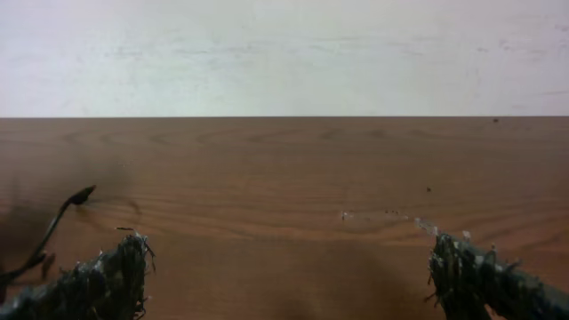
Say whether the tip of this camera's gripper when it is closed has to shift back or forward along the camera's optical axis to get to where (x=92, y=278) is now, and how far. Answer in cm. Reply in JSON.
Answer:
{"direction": "back", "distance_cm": 2.2}

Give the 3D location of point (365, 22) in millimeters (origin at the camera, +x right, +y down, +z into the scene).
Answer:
(143, -232, 489)

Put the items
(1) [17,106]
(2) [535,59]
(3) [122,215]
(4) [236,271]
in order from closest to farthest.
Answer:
1. (4) [236,271]
2. (3) [122,215]
3. (2) [535,59]
4. (1) [17,106]

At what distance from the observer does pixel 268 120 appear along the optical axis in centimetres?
59.0

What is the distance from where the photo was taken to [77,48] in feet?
1.912

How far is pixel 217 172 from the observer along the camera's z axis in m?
0.436

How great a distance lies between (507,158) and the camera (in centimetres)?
42.7

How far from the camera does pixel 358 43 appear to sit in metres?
0.506

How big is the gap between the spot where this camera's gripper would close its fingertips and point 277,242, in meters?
0.225

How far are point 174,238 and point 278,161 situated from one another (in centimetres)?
19.4

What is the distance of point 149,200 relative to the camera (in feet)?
1.276

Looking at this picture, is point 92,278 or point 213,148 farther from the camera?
point 213,148

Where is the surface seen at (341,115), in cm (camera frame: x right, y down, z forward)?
(11.9, -8.7, 57.5)

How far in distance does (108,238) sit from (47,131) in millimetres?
435

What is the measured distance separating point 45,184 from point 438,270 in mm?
536

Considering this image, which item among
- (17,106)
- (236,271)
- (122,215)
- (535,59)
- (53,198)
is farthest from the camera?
(17,106)

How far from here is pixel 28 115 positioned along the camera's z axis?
685 millimetres

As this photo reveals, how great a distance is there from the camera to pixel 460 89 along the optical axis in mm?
523

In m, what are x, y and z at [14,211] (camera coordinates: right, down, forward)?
(-0.359, 0.070, 0.384)

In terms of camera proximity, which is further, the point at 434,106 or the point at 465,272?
the point at 434,106

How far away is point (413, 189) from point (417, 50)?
0.269m

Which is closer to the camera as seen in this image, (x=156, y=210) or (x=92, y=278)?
(x=92, y=278)

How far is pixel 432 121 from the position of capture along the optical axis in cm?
54.5

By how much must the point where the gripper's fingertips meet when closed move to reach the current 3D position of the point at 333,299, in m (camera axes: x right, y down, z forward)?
(0.046, 0.089, 0.158)

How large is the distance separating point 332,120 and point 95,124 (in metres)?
0.513

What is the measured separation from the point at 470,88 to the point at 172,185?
538 millimetres

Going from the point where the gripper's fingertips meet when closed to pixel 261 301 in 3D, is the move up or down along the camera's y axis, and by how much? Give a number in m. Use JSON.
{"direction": "down", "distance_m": 0.092}
